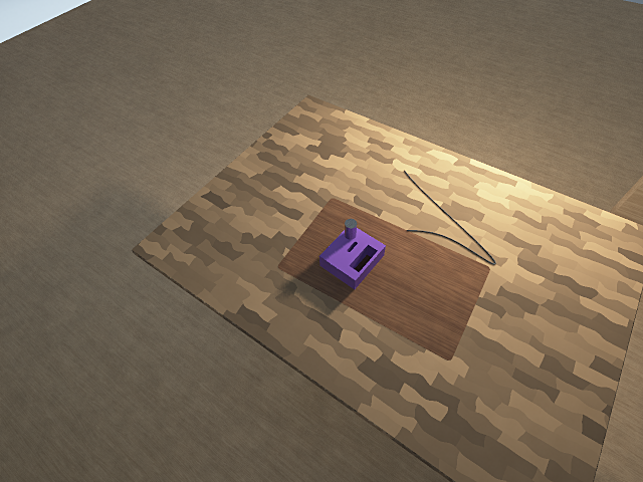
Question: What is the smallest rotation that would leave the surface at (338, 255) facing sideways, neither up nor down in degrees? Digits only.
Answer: 90

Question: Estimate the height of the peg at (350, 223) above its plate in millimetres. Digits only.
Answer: 53

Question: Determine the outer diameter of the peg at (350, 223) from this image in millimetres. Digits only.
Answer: 33

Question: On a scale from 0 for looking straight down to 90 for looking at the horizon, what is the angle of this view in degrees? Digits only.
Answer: 35

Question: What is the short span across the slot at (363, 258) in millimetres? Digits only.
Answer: 33

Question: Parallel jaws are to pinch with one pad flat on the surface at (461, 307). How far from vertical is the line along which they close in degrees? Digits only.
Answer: 0

